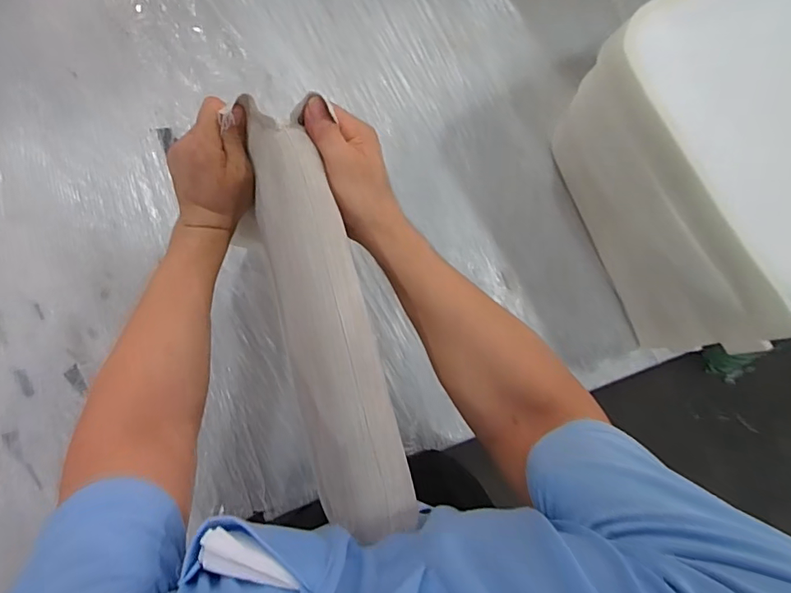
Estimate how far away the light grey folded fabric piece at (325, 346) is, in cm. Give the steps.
Edge pixels: (243, 93), (390, 535)
True span ≈ 40.2 cm
Span in pixels = √((390 - 243)² + (535 - 93)²) = 466 px
Focal length ≈ 490 px
Distance from the camera = focal length × true span / span in pixels = 490 × 40.2 / 466 = 42.3 cm
